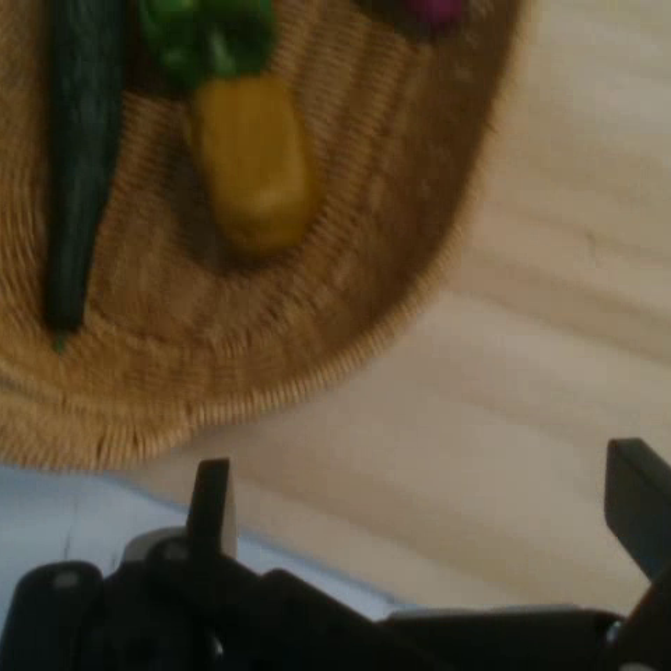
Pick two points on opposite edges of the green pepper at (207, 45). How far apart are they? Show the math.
True span ≈ 6.4 cm
Endpoints: (147, 45), (273, 45)
Apparent span = 273 - 147 = 126 px
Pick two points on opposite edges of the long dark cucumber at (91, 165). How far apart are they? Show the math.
True span ≈ 3.0 cm
Endpoints: (50, 165), (115, 165)
Apparent span = 115 - 50 = 65 px
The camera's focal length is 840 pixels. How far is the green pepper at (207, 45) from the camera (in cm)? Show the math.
Depth = focal length · true span / apparent span = 840 · 6.4 / 126 = 42.7 cm
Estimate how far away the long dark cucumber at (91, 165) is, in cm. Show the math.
Depth = focal length · true span / apparent span = 840 · 3.0 / 65 = 38.8 cm
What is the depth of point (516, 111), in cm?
45.9
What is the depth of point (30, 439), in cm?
35.1
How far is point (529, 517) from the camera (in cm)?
40.0
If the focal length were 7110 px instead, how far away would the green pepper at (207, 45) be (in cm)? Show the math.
Depth = focal length · true span / apparent span = 7110 · 6.4 / 126 = 361.1 cm
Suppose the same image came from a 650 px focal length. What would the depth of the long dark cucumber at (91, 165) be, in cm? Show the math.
Depth = focal length · true span / apparent span = 650 · 3.0 / 65 = 30.0 cm
